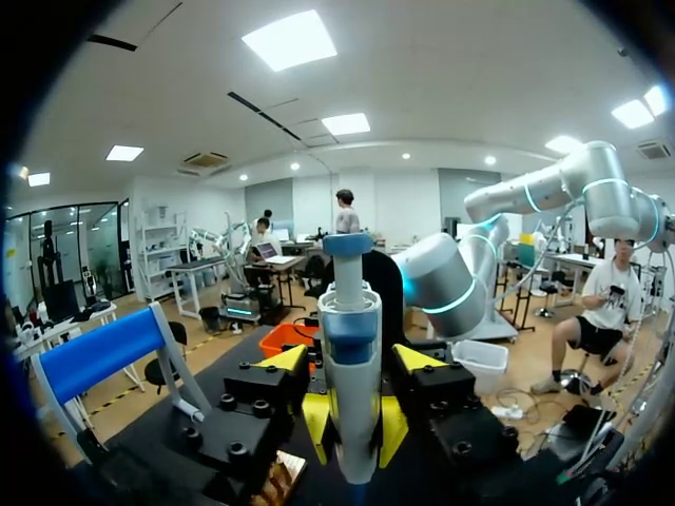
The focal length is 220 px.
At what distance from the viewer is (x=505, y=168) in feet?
12.893

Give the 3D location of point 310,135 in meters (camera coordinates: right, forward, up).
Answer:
(-0.596, 3.122, 2.040)

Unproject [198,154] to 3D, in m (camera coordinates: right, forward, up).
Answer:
(-2.569, 2.889, 1.878)

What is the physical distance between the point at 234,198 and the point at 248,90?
4.769m

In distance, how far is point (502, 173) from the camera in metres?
4.372

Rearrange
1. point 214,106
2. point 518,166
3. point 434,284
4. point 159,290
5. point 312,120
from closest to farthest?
point 434,284 → point 214,106 → point 312,120 → point 159,290 → point 518,166

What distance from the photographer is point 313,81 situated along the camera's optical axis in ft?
5.434

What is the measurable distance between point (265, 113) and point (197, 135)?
1087 mm

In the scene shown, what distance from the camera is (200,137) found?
7.652 ft

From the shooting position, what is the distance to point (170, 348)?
10.77 inches

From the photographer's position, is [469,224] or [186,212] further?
[469,224]

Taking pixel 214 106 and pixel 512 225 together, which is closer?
pixel 214 106

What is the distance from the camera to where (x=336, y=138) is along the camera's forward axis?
332.8 centimetres

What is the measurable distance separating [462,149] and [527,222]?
116.63 inches

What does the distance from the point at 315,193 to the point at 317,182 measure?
0.281 m

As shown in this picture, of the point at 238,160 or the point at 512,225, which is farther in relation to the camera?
the point at 512,225

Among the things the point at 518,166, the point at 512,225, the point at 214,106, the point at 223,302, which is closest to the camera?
the point at 214,106

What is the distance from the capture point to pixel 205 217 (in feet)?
15.390

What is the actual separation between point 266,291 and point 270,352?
2391 mm

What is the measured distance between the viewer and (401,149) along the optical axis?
3.629 m

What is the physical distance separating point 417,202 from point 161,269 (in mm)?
5793

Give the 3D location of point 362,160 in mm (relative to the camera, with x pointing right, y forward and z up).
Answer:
(302, 4384, 2169)

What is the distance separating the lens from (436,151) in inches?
141.25
